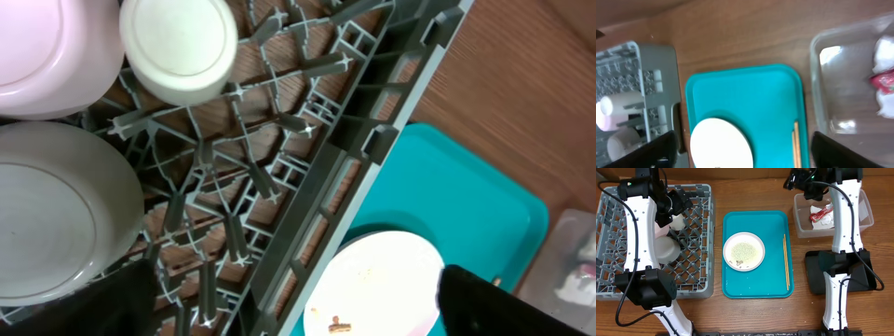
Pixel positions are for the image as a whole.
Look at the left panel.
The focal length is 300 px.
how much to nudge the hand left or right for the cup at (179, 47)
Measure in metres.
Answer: 0.060 to the left
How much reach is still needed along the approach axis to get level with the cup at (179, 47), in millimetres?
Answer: 93
